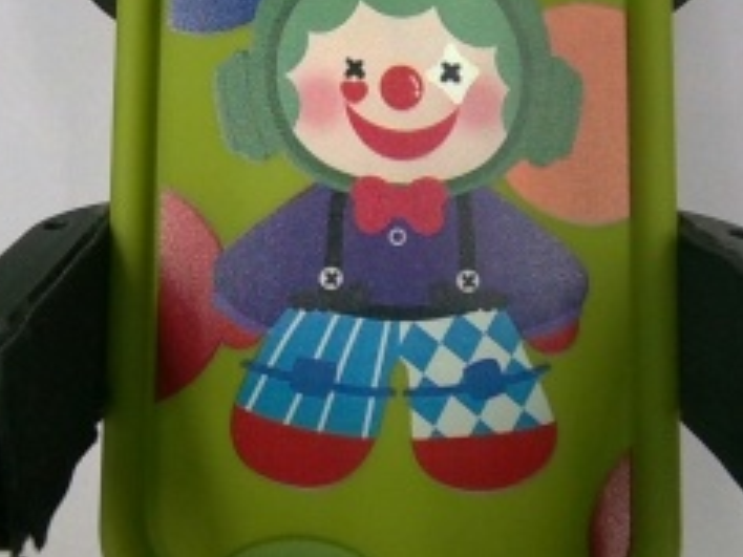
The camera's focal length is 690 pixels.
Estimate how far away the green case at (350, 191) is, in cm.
7.8
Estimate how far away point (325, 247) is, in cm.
7.8
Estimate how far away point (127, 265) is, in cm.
7.7
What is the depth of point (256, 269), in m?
0.078
